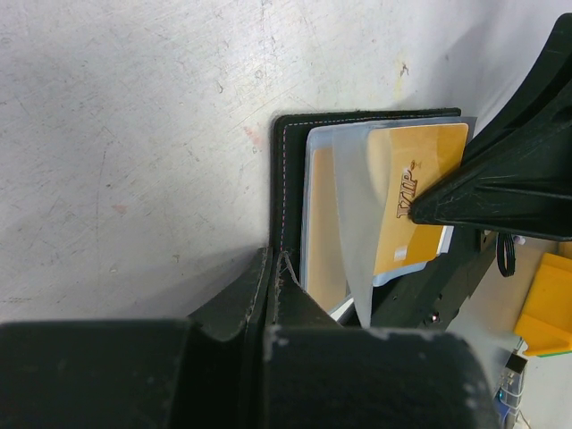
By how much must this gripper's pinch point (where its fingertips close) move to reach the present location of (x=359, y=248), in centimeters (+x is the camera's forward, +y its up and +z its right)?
(3.2, 0.2, 4.4)

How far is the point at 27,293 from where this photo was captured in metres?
0.096

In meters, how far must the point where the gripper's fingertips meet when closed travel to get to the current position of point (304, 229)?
0.019

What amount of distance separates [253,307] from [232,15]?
0.092m

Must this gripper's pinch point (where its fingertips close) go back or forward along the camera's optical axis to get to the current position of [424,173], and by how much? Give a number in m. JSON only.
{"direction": "forward", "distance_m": 0.030}

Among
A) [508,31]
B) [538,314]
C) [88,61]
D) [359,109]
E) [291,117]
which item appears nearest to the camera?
[88,61]

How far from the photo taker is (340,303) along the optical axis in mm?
192

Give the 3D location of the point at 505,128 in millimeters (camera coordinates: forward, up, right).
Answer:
(176, 46, 112)

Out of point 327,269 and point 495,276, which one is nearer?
point 327,269

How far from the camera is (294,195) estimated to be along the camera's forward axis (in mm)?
148

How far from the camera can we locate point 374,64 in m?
0.166

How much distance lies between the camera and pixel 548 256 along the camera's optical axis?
1.838ft

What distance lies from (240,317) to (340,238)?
10.0 centimetres

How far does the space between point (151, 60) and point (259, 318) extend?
0.259 feet

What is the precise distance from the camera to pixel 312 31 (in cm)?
13.7

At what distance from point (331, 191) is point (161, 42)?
8.9 centimetres

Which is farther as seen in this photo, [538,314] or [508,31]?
[538,314]

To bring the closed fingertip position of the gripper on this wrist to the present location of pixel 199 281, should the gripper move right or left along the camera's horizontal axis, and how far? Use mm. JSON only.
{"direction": "left", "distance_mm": 27}

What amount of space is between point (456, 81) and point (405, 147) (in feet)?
0.311

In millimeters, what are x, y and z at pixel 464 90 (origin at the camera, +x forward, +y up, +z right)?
(236, 86, 122)

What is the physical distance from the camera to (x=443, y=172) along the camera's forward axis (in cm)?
18.4

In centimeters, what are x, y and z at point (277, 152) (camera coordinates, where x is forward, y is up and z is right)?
(13.8, 2.6, -0.3)

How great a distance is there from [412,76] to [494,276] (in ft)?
1.056

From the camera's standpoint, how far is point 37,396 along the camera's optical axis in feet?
0.098

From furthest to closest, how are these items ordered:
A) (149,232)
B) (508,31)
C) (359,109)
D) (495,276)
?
(495,276) → (508,31) → (359,109) → (149,232)

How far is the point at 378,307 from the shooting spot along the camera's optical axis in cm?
23.6

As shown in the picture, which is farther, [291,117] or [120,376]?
[291,117]
